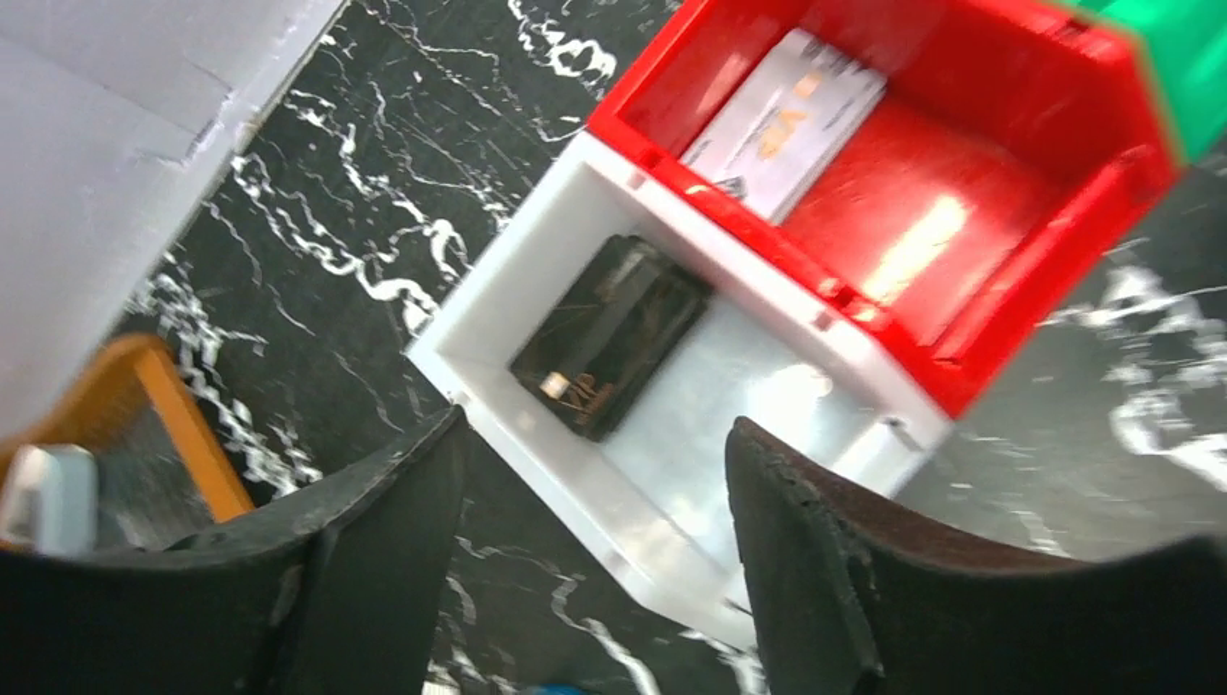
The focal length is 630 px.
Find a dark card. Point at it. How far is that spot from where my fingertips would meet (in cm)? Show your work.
Where the fingertips would meet: at (592, 428), depth ~ 14.9 cm
Dark card: at (628, 310), depth ~ 29.8 cm
Ahead = object depth - fingertip depth = 29.8 - 14.9 = 14.9 cm
Right of the fingertips ~ 1.5 cm
Down from the fingertips ~ -3.8 cm
Straight-line distance = sqrt(ahead**2 + right**2 + down**2) = sqrt(14.9**2 + 1.5**2 + (-3.8)**2) = 15.4 cm
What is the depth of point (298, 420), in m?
0.379
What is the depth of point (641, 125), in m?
0.262
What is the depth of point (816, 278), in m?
0.213
